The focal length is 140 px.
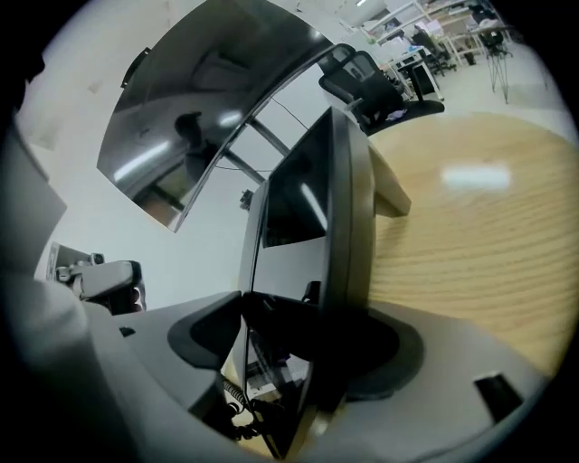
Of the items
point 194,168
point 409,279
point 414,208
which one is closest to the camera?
point 409,279

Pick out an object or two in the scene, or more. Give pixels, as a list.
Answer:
- telephone [317,208]

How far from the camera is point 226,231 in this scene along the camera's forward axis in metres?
0.81

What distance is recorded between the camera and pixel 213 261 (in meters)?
0.77

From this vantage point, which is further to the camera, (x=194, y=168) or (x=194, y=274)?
(x=194, y=274)

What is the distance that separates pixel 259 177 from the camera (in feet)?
2.15

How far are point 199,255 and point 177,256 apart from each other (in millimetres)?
147

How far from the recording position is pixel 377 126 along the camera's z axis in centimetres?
71.6

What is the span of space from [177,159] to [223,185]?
0.36m

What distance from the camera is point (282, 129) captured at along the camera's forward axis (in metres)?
0.91

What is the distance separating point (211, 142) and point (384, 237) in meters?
0.63

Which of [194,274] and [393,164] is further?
[194,274]

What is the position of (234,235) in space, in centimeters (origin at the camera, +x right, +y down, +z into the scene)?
(-35.4, 4.6, 82.4)

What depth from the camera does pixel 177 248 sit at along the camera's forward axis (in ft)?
2.30

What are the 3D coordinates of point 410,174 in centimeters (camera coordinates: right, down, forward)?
(12.2, -5.5, 10.7)

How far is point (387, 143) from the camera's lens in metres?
0.16

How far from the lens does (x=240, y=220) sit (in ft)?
2.75

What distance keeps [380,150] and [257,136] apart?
0.93m
